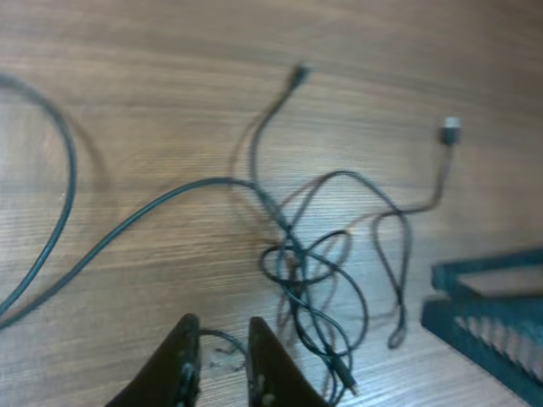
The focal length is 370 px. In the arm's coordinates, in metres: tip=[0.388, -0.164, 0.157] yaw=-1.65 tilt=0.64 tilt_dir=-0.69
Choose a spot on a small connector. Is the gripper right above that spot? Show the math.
Small connector: at (451, 122)
Spot straight below the gripper: (127, 265)
Offset right in the picture: about 0.339 m
Offset up in the picture: about 0.143 m
Picture right, in the arm's axes = (cos(yaw), sin(yaw)) = (cos(-1.65), sin(-1.65)) = (-0.079, -0.997)
Picture up, in the arm's axes = (-sin(yaw), cos(yaw)) = (0.997, -0.079)
Move = offset right * picture right + offset up * picture up = 0.339 * (-0.079, -0.997) + 0.143 * (0.997, -0.079) = (0.116, -0.349) m
Target = tip + move = (0.388, -0.164) + (0.116, -0.349) = (0.504, -0.513) m
Length of the move = sqrt(0.116^2 + (-0.349)^2) = 0.368 m
Lined up (within 0.02 m)? 0.368 >= 0.02, so no
